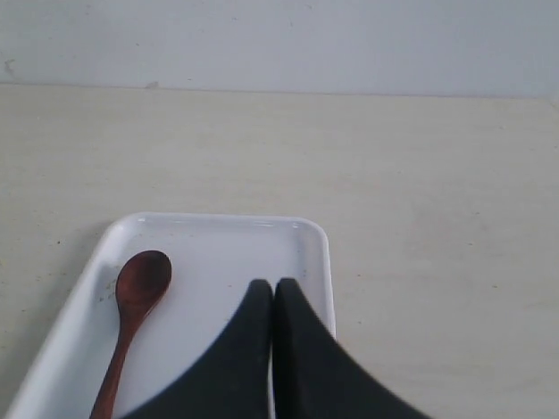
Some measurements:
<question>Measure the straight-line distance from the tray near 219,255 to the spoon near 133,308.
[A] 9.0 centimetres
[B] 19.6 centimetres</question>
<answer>[A] 9.0 centimetres</answer>
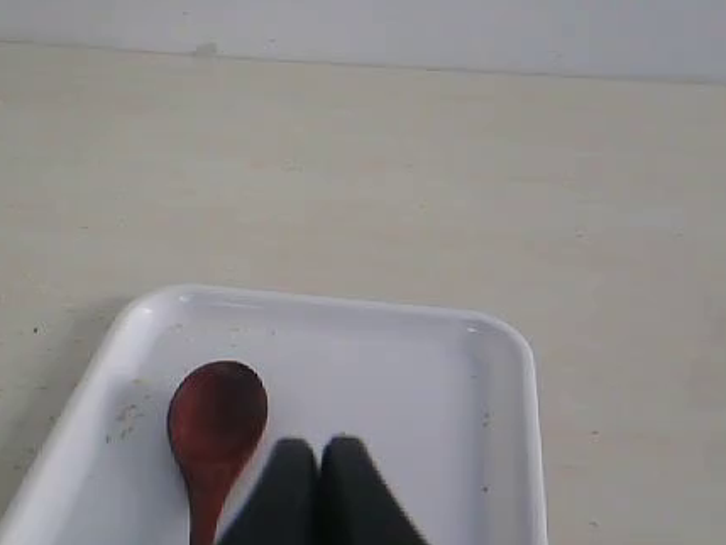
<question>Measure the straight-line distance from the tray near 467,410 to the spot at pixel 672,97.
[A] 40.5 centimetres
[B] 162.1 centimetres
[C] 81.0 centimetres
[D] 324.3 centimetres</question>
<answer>[A] 40.5 centimetres</answer>
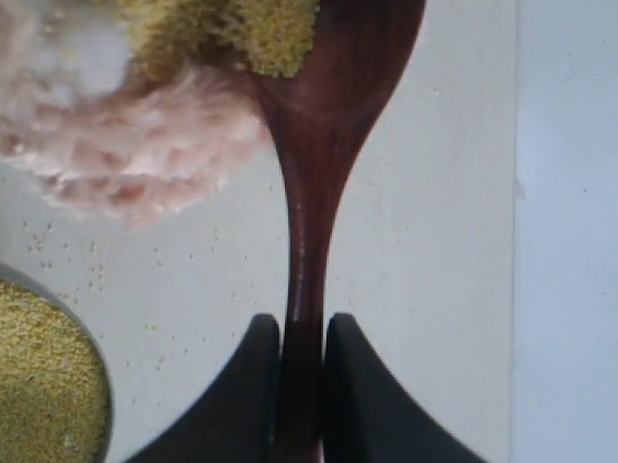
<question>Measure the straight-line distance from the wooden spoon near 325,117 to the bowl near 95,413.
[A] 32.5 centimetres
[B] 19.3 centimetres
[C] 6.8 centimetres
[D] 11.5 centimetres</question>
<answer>[B] 19.3 centimetres</answer>
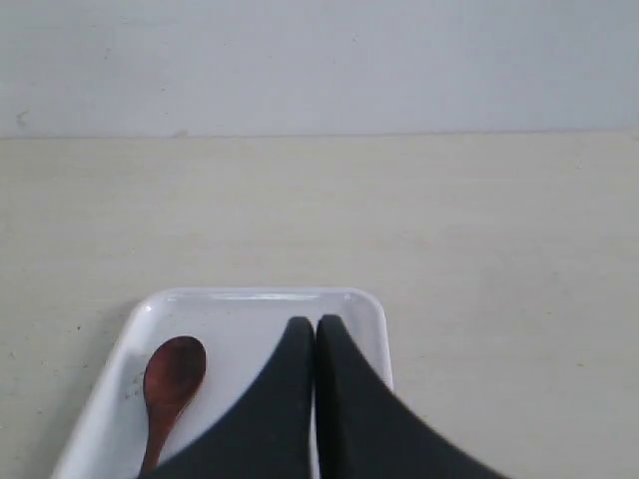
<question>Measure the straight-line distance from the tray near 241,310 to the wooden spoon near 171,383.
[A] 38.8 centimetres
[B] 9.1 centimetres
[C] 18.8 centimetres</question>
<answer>[B] 9.1 centimetres</answer>
